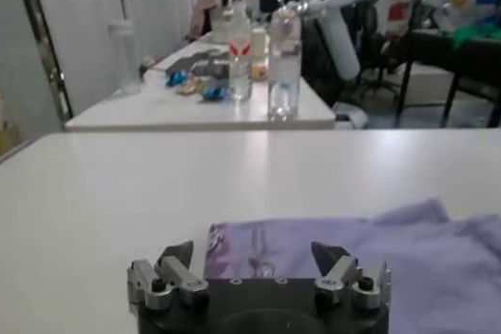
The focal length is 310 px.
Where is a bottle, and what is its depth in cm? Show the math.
Position in the image: (286, 45)
Endpoints: (269, 59), (301, 61)
Apparent span = √((301 − 269)² + (61 − 59)²) = 32 px
Physical span ≈ 6.5 cm
Depth = focal length × physical span ÷ apparent span = 310 × 6.5 ÷ 32 = 63.0 cm
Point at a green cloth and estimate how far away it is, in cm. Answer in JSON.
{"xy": [466, 34], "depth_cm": 207.5}
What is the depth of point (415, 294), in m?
0.25
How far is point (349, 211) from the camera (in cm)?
36.5
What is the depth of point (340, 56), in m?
2.05
